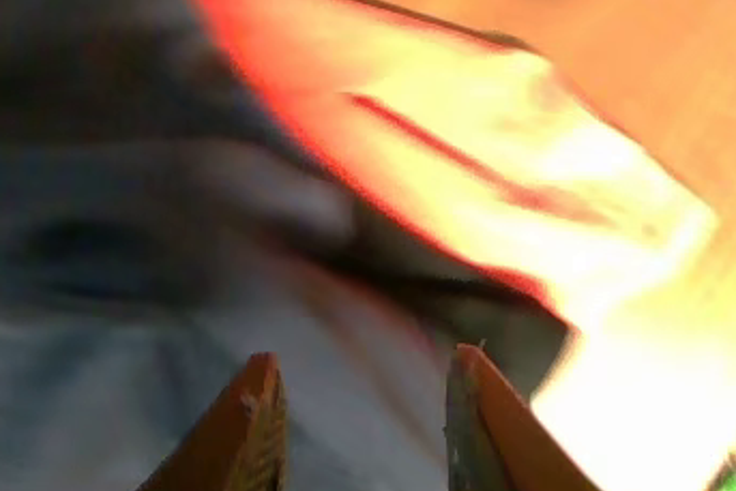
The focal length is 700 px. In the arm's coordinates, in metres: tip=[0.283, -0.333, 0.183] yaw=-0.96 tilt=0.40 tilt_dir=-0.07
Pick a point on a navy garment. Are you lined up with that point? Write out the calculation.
Navy garment: pixel (11, 219)
Spot straight below the gripper: (238, 183)
Offset right in the image ≈ -0.084 m
Offset up in the image ≈ -0.012 m
Image right, in the arm's axes = (cos(yaw), sin(yaw)) = (cos(-0.96), sin(-0.96)) = (0.574, -0.819)
Image up, in the arm's axes = (-sin(yaw), cos(yaw)) = (0.819, 0.574)
Move = offset right × image right + offset up × image up = -0.084 × (0.574, -0.819) + (-0.012) × (0.819, 0.574) = (-0.058, 0.062) m
New position = tip + move = (0.283, -0.333) + (-0.058, 0.062) = (0.225, -0.271) m
Length of the move = √((-0.058)² + 0.062²) = 0.085 m
Lined up (within 0.02 m)? 0.085 ≥ 0.02, so no
